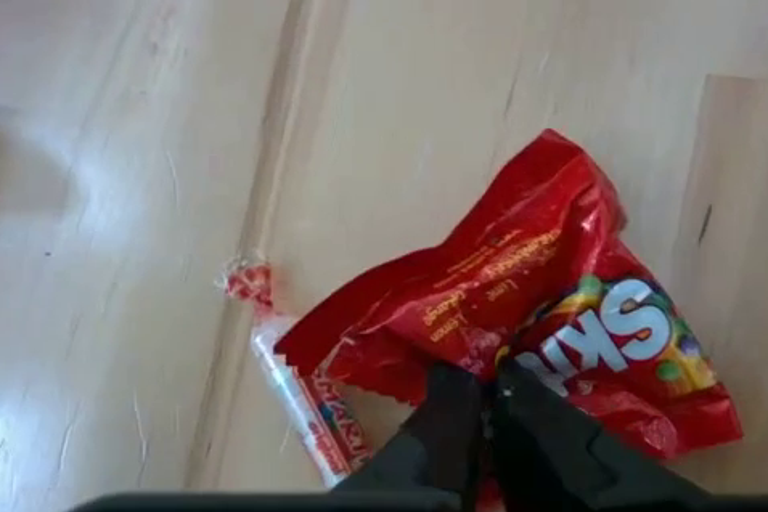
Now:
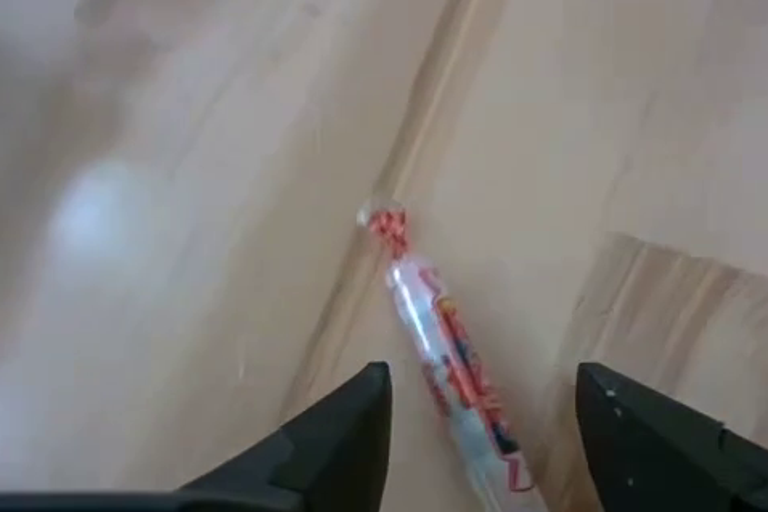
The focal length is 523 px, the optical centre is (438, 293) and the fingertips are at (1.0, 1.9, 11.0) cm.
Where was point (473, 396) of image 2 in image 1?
[342, 461]
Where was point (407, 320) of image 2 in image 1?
[275, 386]
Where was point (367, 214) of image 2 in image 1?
[227, 279]
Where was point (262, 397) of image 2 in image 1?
[166, 469]
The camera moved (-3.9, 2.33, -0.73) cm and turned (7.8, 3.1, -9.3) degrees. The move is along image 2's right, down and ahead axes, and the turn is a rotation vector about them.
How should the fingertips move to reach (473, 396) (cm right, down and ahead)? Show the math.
In image 1: (342, 461)
Lens distortion: small
Corrected for the turn = (342, 461) rotated by (-7.8, -3.1, 9.3) degrees = (273, 524)
Parallax in x = 273 − 473 = -200 px
Pixels from centre = 273 − 438 = -165 px
Depth = (focal length × move right − pixels from centre × move ahead) ÷ parallax = (523 × (-3.9) − (-165) × (-0.73)) ÷ (-200) = (-2039.7 − 120.45) ÷ (-200) = -2160.15 ÷ (-200) = 10.8 cm
Right of the camera = (x − centre x) × depth ÷ focal length = (473 − 438) × 10.8 ÷ 523 = 0.7 cm
Down from the camera = (y − centre y) × depth ÷ focal length = (396 − 293) × 10.8 ÷ 523 = 2.1 cm
Offset = (right, down, depth) − fingertips = (0.7, 2.1, 10.8) − (1.0, 1.9, 11.0) = (-0.3, 0.2, -0.2) cm
Is that point where the fingertips would close? yes
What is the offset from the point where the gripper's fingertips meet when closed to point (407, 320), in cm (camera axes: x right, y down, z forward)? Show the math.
In image 1: (275, 386)
Lens distortion: small
Corrected for the turn = (275, 386) rotated by (-7.8, -3.1, 9.3) degrees = (218, 432)
Parallax in x = 218 − 407 = -189 px
Pixels from centre = 218 − 438 = -220 px
Depth = (focal length × move right − pixels from centre × move ahead) ÷ parallax = (523 × (-3.9) − (-220) × (-0.73)) ÷ (-189) = (-2039.7 − 160.6) ÷ (-189) = -2200.3 ÷ (-189) = 11.6 cm
Right of the camera = (x − centre x) × depth ÷ focal length = (407 − 438) × 11.6 ÷ 523 = -0.7 cm
Down from the camera = (y − centre y) × depth ÷ focal length = (320 − 293) × 11.6 ÷ 523 = 0.6 cm
Offset = (right, down, depth) − fingertips = (-0.7, 0.6, 11.6) − (1.0, 1.9, 11.0) = (-1.7, -1.3, 0.6) cm
Is that point where the fingertips would close? maybe
